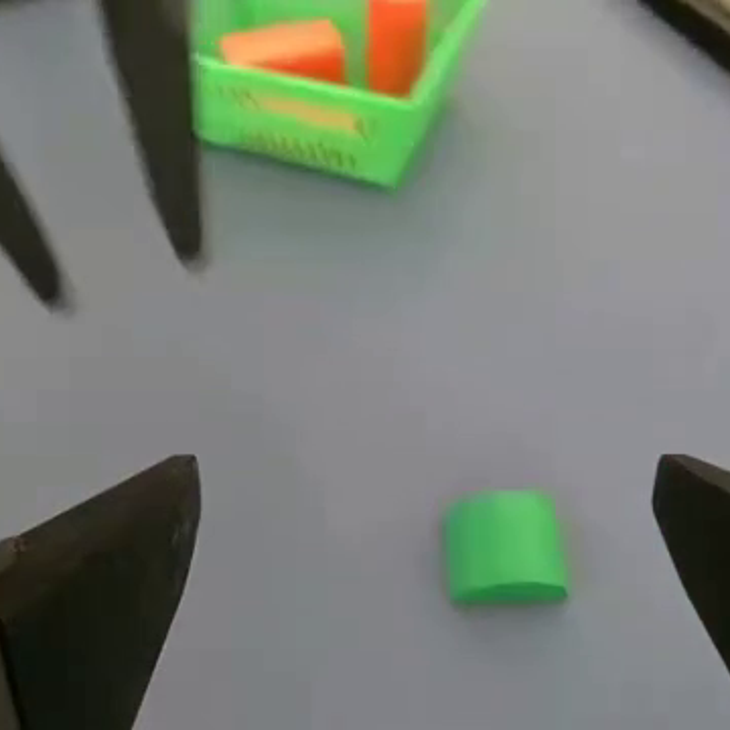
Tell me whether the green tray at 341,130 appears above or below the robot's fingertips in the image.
Above
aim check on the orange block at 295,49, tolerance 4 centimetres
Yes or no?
No
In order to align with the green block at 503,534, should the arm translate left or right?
Right
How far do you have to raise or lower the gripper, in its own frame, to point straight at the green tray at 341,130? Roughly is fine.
Up: 5 centimetres
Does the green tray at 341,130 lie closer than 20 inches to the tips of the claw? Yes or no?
Yes
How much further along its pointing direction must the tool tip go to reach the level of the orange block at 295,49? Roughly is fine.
27 centimetres
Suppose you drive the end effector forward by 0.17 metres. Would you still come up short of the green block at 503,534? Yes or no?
No
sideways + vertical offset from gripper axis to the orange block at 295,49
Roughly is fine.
Left: 5 centimetres, up: 9 centimetres
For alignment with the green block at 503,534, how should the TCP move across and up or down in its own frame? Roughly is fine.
Right: 3 centimetres, down: 6 centimetres
